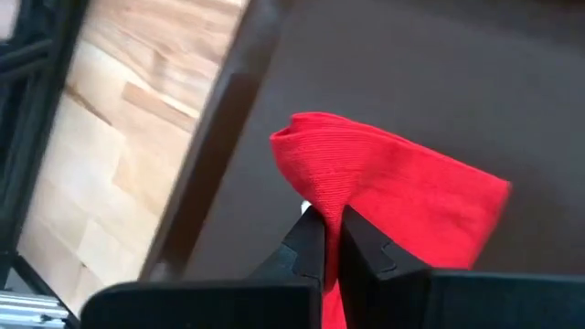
- Depth to the point at 106,40, please. (Unit: centimeters) Digits only.
= 26.7
- Which sits further from the lens, the point at 61,68 or the point at 365,36?
= point at 61,68
- Which one is farther, camera-wise: the point at 400,223 or the point at 282,228?
= point at 282,228
- Pick the nearer of the point at 559,187 and the point at 232,219.
= point at 559,187
- Give the 3D distance separating the point at 559,187 and the point at 282,228. (Unit: centimeters) Digits only.
= 14.3
- how far between the point at 400,223 and the point at 365,36
(Unit: centimeters) Digits only.
= 11.1
